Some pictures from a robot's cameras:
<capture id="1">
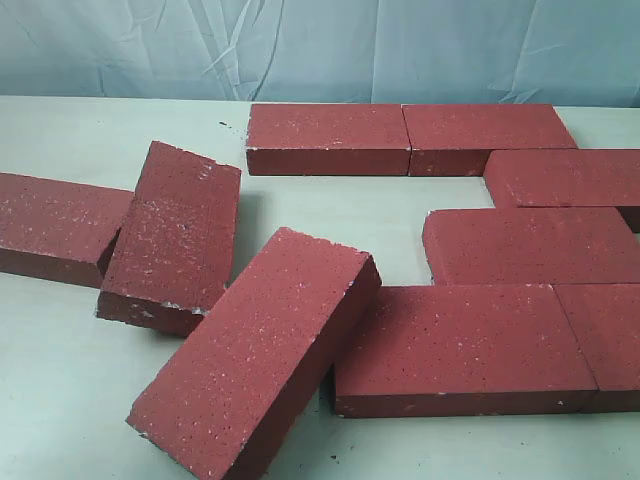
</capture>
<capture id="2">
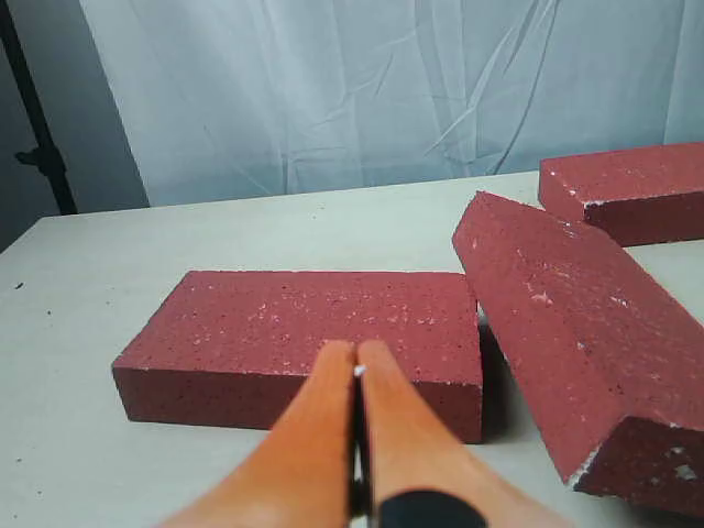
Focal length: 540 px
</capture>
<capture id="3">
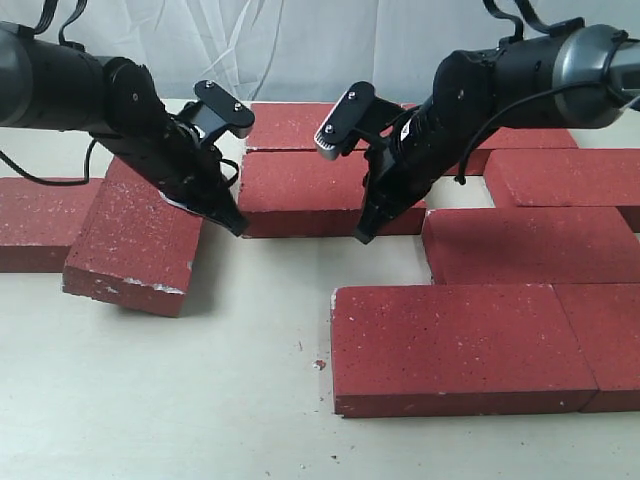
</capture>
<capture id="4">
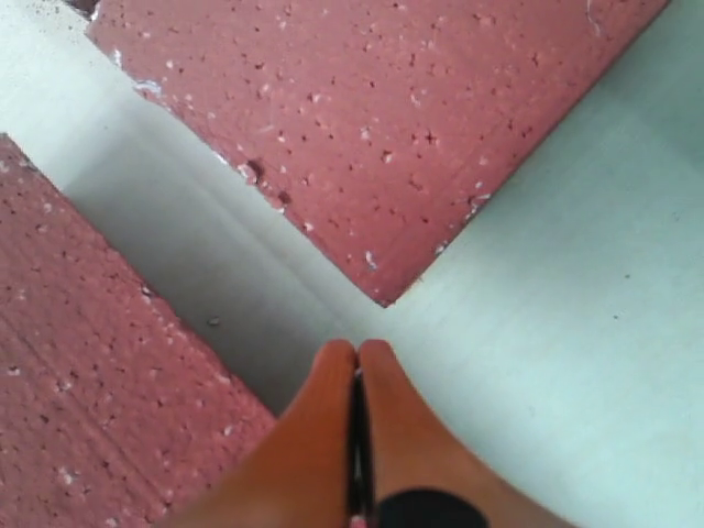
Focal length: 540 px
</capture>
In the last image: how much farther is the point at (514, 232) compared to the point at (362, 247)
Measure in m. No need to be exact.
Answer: approx. 0.05 m
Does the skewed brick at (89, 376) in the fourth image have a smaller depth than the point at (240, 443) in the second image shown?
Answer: yes
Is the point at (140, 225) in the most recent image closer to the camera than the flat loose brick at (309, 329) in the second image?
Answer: yes
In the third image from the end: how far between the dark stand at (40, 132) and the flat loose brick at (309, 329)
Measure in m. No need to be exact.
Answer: approx. 0.57 m
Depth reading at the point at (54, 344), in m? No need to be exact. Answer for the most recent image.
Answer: approx. 0.13 m
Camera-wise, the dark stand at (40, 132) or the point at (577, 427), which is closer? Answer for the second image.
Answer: the point at (577, 427)
